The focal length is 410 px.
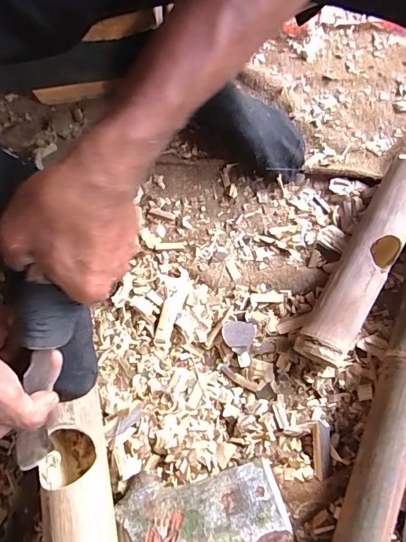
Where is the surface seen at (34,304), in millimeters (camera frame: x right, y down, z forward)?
(-120, 25, 318)

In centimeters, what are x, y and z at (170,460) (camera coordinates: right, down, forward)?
(-3.2, 19.9, 43.6)

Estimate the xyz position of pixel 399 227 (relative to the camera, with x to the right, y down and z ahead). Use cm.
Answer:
(21.6, -4.8, 43.1)

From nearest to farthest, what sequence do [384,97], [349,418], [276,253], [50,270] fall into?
[50,270] → [349,418] → [276,253] → [384,97]

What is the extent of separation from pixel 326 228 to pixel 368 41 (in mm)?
301

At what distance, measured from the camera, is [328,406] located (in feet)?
1.44

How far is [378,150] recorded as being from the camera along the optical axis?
0.53 meters

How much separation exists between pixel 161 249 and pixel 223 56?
285mm

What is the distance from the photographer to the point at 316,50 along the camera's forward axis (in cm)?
58.0

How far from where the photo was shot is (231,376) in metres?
0.46

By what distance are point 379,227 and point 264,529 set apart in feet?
1.05

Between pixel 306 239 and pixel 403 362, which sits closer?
pixel 403 362

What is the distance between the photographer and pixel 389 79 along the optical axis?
559 mm

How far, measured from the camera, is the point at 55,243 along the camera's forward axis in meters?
0.29

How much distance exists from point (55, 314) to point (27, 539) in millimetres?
253

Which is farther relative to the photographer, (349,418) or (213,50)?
(349,418)

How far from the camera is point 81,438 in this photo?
427 millimetres

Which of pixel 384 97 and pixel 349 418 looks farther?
pixel 384 97

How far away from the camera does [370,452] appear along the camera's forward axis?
15.01 inches

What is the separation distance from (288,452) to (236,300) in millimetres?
175

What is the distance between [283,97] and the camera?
1.838 feet

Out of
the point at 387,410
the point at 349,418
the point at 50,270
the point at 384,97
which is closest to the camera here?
the point at 50,270

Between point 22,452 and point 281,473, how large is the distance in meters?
0.25
